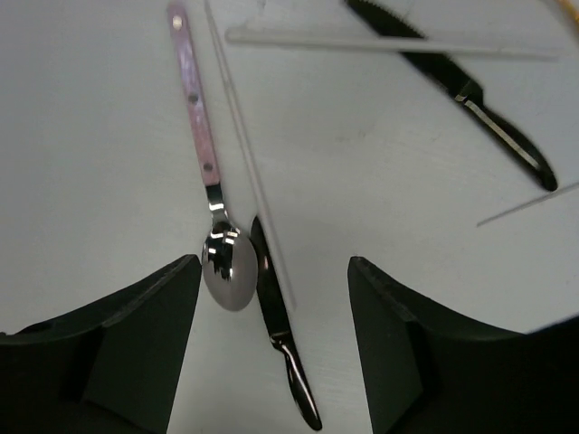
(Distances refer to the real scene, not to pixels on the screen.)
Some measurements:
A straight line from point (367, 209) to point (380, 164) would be 3.5 centimeters long.
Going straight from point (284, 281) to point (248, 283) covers 3.4 centimeters.
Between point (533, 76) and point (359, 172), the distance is 14.1 centimeters.
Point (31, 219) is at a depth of 25.7 centimeters.
